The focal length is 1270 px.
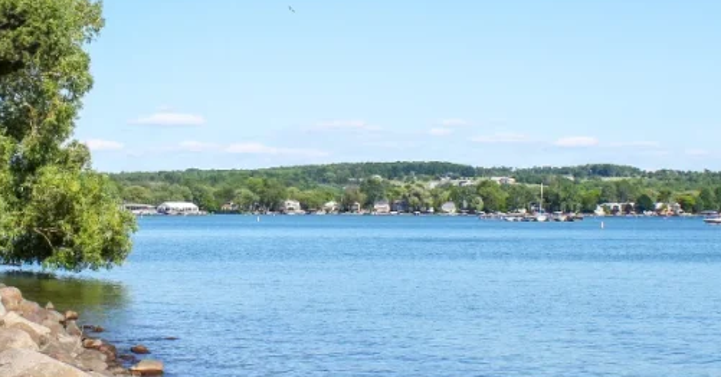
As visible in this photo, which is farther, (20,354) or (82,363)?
(82,363)

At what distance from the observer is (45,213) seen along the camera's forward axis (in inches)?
1938

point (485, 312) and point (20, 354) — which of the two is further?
point (485, 312)

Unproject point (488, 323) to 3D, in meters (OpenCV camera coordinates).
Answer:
(4.61, 4.86, 46.35)

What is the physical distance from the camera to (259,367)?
110 feet

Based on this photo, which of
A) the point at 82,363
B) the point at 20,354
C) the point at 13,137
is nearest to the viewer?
the point at 20,354

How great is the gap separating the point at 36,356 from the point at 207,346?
57.4 ft

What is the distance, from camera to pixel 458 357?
36155 mm

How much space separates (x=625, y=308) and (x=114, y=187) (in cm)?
2212

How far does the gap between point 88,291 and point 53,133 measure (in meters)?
9.00

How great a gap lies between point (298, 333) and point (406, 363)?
321 inches

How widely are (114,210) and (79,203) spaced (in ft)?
7.04

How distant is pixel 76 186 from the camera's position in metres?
49.4

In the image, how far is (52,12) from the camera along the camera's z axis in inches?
1555

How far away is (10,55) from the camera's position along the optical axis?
32.2 metres

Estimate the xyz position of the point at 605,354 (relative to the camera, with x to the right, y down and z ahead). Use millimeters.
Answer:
(7058, 4804, 37271)

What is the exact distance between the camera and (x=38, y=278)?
2321 inches

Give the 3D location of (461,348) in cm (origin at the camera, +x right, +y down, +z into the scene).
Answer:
(299, 479, 3826)

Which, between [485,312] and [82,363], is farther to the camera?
[485,312]

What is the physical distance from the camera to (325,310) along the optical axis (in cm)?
5160

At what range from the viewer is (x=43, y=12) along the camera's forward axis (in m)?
36.9

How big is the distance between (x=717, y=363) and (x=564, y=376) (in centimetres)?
558

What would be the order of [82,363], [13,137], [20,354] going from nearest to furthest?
1. [20,354]
2. [82,363]
3. [13,137]
